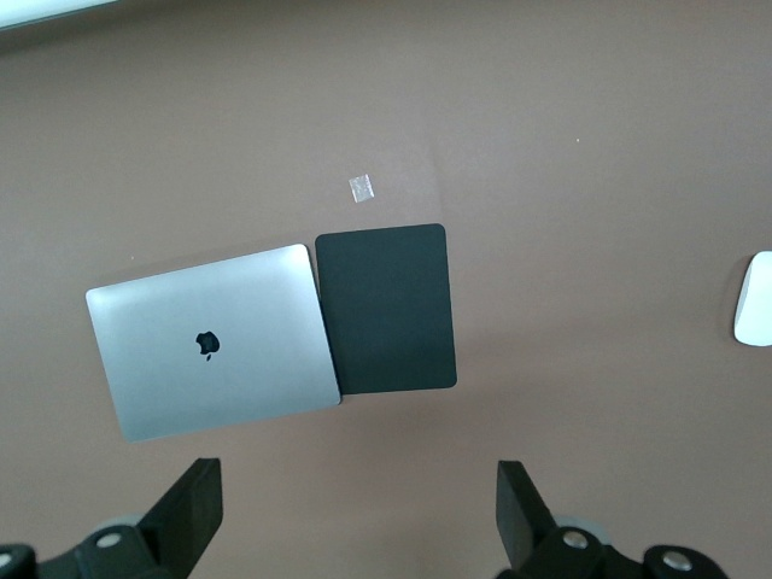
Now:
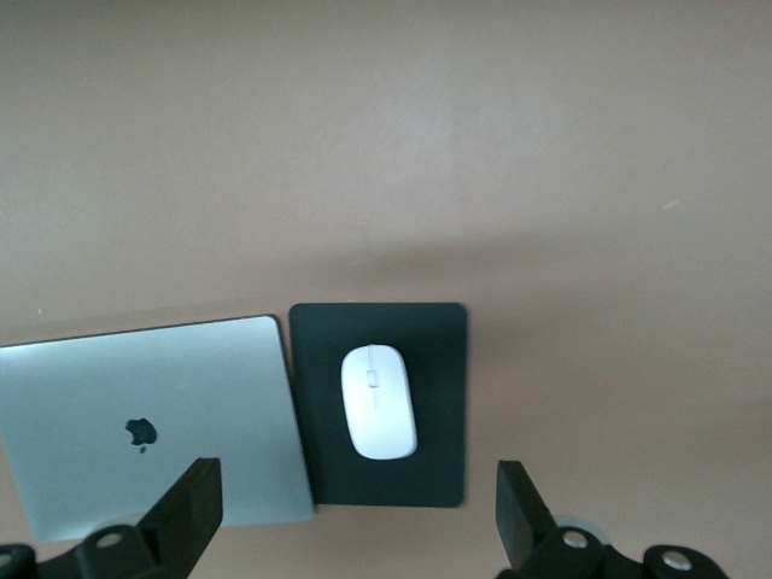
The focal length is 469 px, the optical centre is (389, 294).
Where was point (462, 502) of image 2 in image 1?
[456, 382]
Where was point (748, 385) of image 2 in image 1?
[656, 266]
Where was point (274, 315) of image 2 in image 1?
[304, 244]
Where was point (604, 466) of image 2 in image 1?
[560, 342]
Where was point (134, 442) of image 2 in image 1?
[202, 351]
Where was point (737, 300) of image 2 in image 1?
[636, 203]
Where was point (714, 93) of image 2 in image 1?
[594, 61]
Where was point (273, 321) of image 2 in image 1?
[303, 248]
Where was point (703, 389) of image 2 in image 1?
[624, 272]
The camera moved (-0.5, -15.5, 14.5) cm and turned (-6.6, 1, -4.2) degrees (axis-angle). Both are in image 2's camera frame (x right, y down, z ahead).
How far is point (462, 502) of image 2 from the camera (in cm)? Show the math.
Match in image 1: (456, 382)
Lens distortion: small
Corrected for the turn = (456, 382) rotated by (6.6, -1, 4.2) degrees = (442, 331)
Parallax in y = 331 − 502 = -171 px
Pixels from centre = 331 − 294 = 37 px
Depth = (focal length × move down − pixels from centre × move ahead) / parallax = (469 × (-15.5) − 37 × 14.5) / (-171) = (-7269.5 − 536.5) / (-171) = -7806 / (-171) = 45.6 cm
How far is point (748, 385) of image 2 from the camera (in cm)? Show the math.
Match in image 1: (656, 266)
Lens distortion: small
Corrected for the turn = (656, 266) rotated by (6.6, -1, 4.2) degrees = (651, 231)
Parallax in y = 231 − 385 = -154 px
Pixels from centre = 231 − 294 = -63 px
Depth = (focal length × move down − pixels from centre × move ahead) / parallax = (469 × (-15.5) − (-63) × 14.5) / (-154) = (-7269.5 − (-913.5)) / (-154) = -6356 / (-154) = 41.3 cm
